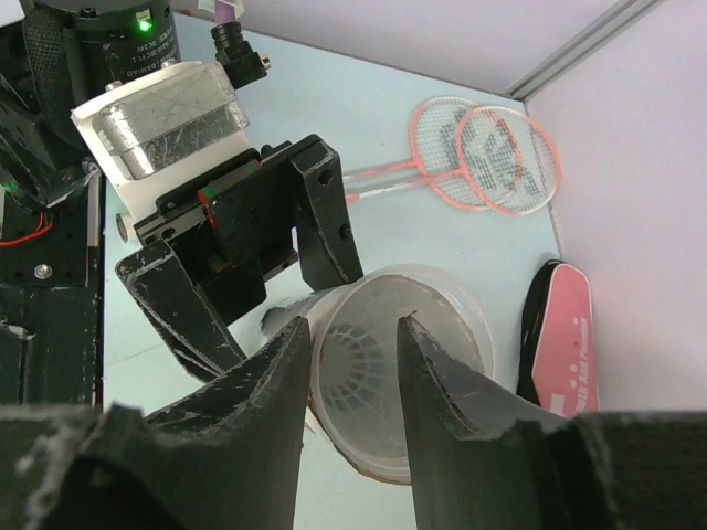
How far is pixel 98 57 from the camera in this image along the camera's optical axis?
0.200 metres

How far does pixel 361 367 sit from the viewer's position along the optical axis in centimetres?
16.2

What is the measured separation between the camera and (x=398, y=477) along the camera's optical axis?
15.0 cm

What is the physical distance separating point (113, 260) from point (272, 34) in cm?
42.3

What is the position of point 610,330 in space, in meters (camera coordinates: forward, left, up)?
(0.774, -0.420, -0.108)

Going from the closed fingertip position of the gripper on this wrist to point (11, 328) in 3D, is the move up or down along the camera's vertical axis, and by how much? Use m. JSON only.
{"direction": "down", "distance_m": 0.039}

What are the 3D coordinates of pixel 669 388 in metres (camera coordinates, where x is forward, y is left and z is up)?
(0.692, -0.465, -0.181)

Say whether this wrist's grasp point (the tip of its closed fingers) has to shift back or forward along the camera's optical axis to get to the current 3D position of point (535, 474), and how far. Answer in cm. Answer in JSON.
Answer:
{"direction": "back", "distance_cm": 11.3}

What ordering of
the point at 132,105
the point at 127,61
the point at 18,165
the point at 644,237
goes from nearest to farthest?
the point at 132,105
the point at 127,61
the point at 18,165
the point at 644,237

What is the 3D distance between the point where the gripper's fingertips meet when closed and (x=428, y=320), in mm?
31

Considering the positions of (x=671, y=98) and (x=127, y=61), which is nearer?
(x=127, y=61)

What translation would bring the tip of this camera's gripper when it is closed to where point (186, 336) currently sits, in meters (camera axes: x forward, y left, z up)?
(0.051, 0.070, -0.012)

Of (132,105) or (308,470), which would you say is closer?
(132,105)

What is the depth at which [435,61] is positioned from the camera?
0.814 meters

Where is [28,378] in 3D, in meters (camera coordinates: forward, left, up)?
(0.422, 0.292, -0.102)

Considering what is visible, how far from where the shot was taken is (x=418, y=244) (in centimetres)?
68.3

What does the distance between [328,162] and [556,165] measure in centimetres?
77.1

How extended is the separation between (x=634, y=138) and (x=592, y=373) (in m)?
0.377

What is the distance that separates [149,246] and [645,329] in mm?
762

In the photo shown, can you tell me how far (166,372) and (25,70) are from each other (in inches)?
12.19

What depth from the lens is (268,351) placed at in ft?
0.360

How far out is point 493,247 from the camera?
75.6 cm

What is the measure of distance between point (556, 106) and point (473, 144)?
0.211 metres

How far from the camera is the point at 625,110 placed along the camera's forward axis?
2.476 feet

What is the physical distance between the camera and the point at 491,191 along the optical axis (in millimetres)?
778

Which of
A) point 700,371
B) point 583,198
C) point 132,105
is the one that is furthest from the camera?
point 583,198

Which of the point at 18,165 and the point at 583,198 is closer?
the point at 18,165
